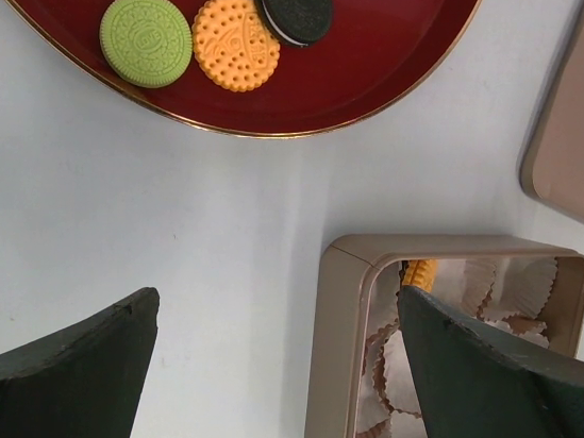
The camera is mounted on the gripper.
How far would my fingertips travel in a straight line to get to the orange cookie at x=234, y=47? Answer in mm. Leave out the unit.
142
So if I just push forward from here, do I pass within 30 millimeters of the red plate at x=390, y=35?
no
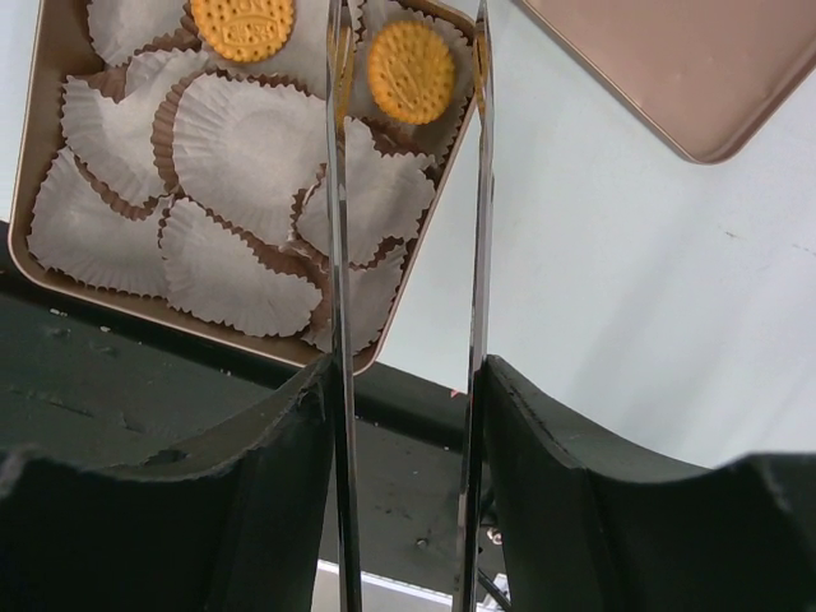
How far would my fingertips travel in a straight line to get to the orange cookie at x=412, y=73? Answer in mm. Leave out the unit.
171
